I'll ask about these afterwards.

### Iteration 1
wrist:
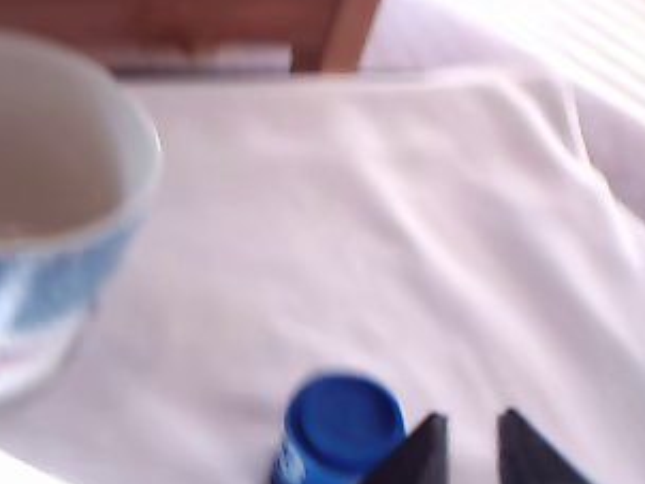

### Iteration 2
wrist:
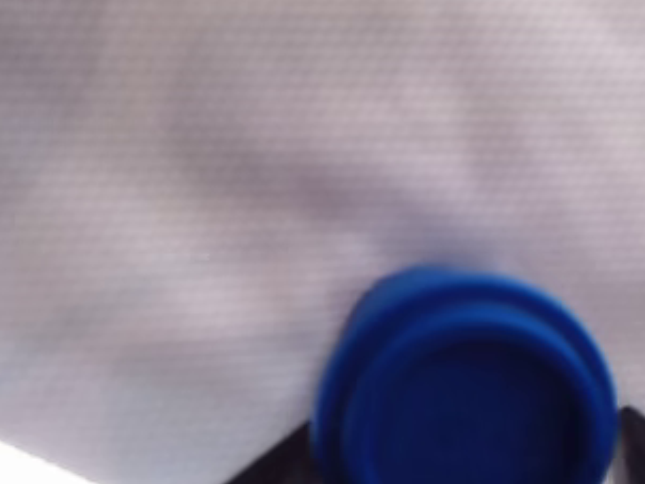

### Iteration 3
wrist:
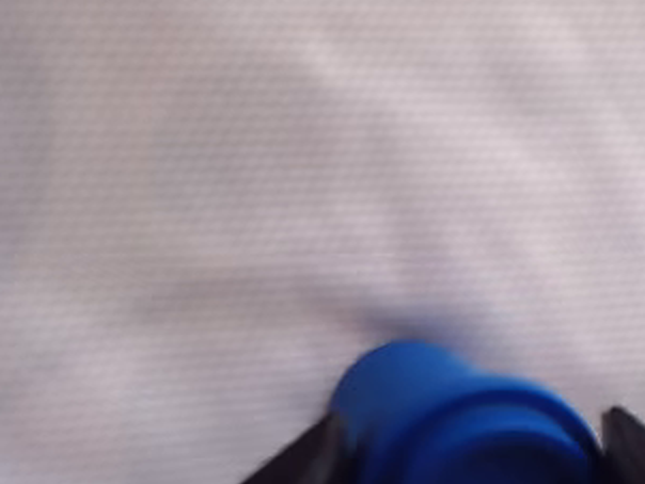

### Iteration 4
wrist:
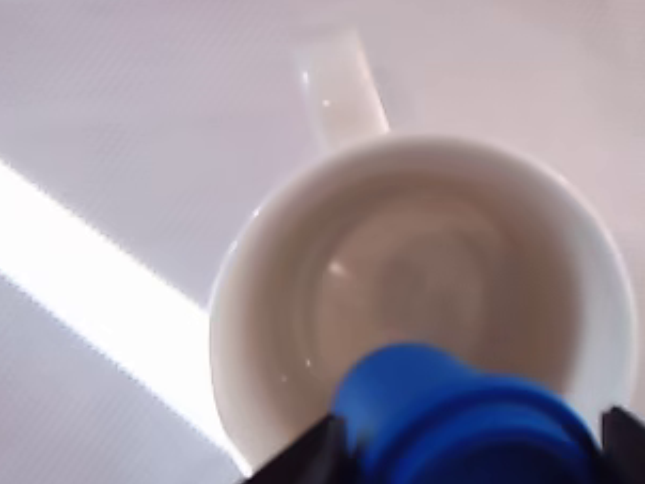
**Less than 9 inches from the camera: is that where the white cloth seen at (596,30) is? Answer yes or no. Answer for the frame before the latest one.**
Yes.

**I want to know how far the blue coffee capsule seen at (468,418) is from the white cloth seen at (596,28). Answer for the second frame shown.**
approx 2.7 inches

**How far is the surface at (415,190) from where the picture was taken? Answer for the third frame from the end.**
Close to 5.8 inches.

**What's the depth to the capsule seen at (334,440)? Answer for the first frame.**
Looks like 11.2 inches.

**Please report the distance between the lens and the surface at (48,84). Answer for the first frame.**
Approximately 11.4 inches.

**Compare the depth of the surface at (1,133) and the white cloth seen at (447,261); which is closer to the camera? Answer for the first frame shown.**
The surface at (1,133), it seems.

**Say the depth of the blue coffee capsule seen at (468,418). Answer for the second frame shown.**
Around 4.5 inches.

